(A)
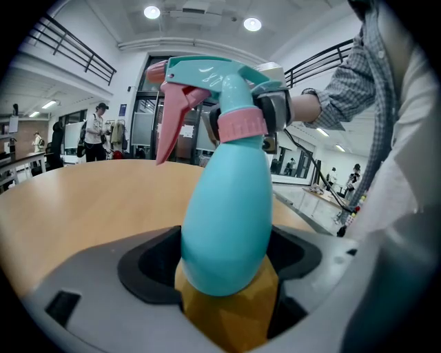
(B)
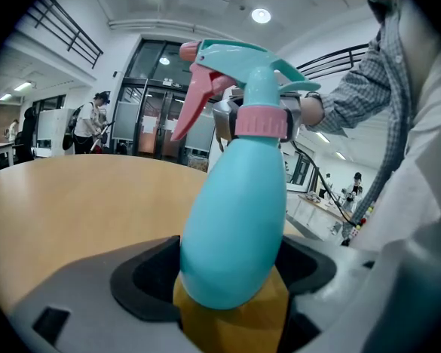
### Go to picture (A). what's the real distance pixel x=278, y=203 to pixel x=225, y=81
366 mm.

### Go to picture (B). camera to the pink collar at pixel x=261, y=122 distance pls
56 mm.

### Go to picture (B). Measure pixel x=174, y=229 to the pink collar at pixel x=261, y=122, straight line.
179 mm.

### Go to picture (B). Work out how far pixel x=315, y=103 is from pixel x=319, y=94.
27 mm.

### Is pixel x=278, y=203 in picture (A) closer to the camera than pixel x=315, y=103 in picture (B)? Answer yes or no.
No.

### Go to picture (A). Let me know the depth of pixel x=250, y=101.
59 mm.

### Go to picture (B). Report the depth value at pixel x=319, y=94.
144 mm.

